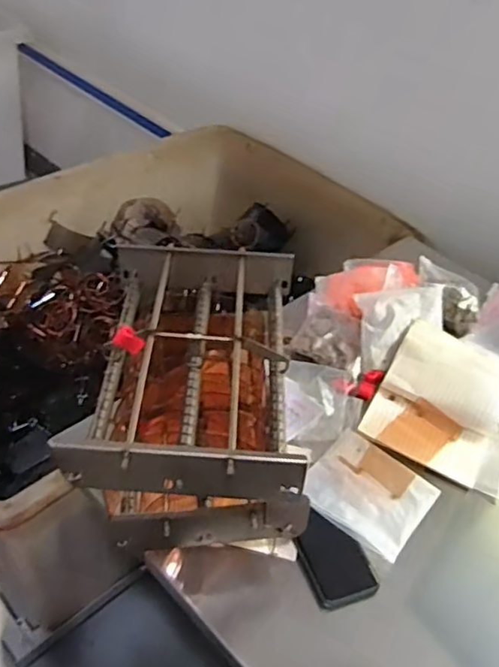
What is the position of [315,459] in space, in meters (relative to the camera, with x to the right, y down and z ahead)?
(0.090, 0.174, 0.817)

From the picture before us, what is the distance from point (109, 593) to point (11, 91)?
6.444 feet

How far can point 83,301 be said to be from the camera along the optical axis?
134.9 cm

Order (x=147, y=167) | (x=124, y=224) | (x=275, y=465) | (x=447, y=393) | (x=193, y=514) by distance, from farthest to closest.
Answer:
(x=147, y=167) → (x=124, y=224) → (x=447, y=393) → (x=193, y=514) → (x=275, y=465)

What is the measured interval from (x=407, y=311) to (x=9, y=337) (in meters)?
0.860

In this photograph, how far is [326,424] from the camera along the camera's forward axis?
85.0 centimetres

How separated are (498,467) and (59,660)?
3.582ft

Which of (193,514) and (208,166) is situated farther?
(208,166)

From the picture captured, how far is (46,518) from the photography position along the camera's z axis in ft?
3.261

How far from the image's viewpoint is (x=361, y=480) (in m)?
0.790

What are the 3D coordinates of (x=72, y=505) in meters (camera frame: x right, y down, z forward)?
(-0.308, 0.300, 1.009)

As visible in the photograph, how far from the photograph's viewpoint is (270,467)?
1.613ft

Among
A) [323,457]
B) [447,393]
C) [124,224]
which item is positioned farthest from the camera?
[124,224]

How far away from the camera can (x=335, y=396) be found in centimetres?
89.1

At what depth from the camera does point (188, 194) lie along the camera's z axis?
1771 millimetres

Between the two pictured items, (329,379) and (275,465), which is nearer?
(275,465)

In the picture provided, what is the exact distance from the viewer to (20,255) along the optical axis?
1436mm

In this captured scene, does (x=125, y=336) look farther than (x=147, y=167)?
No

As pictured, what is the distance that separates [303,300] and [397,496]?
1.343ft

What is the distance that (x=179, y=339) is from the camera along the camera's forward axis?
24.03 inches

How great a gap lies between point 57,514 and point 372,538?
1.837 feet

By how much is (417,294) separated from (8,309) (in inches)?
34.59

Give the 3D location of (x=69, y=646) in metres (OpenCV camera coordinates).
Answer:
(-0.424, 0.735, 1.340)
